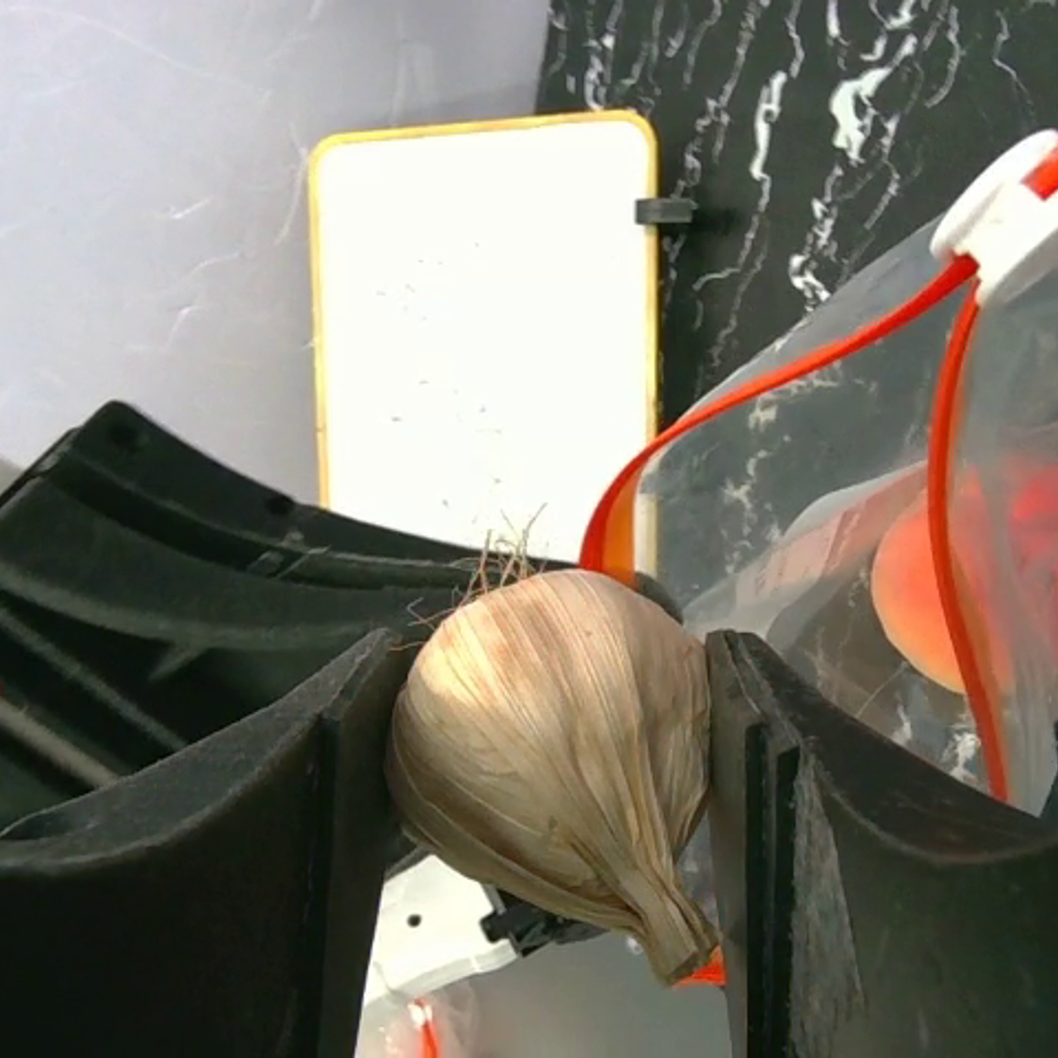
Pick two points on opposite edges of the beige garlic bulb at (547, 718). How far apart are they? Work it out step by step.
Actual span ~ 4.4 cm
Endpoints: (542, 574), (555, 913)
Span in the image = sqrt((555 - 542)**2 + (913 - 574)**2) = 339 px
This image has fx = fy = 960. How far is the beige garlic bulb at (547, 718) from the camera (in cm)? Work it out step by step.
Depth = focal length * actual span / span in the image = 960 * 4.4 / 339 = 12.5 cm
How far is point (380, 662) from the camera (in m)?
0.124
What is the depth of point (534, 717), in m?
0.119
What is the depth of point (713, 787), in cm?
13.0
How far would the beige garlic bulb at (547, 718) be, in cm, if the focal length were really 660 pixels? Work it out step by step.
Depth = focal length * actual span / span in the image = 660 * 4.4 / 339 = 8.6 cm
